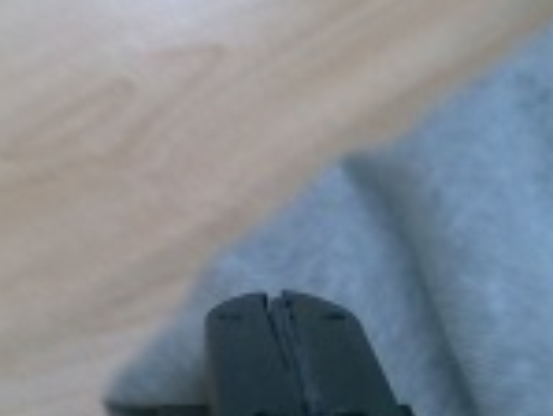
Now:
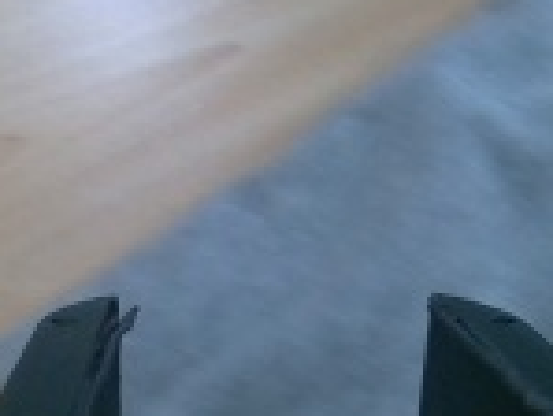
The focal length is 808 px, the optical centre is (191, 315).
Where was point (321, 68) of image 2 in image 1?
out of view
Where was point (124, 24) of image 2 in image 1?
out of view
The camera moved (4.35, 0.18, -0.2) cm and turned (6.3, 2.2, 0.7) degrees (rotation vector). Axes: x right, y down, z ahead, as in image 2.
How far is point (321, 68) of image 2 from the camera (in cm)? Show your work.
Same point in image 1: out of view, so can't triangulate
Depth: about 23.2 cm
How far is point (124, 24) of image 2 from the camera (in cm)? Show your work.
Same point in image 1: out of view, so can't triangulate
Depth: about 23.7 cm
